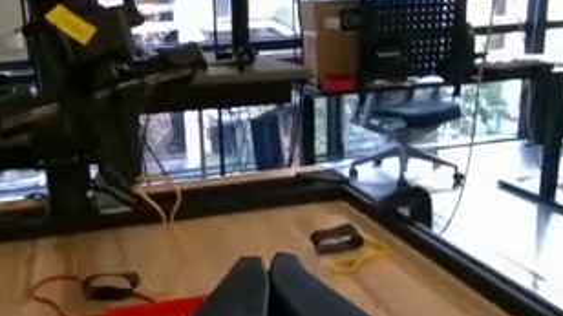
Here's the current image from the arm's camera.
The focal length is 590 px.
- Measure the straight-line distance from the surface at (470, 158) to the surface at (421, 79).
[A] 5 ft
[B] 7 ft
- A
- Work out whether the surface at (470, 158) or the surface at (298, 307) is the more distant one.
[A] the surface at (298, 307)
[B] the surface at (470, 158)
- B
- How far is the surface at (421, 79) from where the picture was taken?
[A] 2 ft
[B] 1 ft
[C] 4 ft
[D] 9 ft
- D
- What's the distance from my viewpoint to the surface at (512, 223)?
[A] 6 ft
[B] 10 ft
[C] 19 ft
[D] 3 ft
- B
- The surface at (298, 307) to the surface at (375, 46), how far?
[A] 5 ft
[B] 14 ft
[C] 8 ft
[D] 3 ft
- C
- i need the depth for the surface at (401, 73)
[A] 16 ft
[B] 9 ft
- B
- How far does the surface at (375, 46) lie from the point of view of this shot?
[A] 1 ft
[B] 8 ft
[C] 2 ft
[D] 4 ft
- B
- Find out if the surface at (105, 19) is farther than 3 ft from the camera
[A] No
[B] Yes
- A
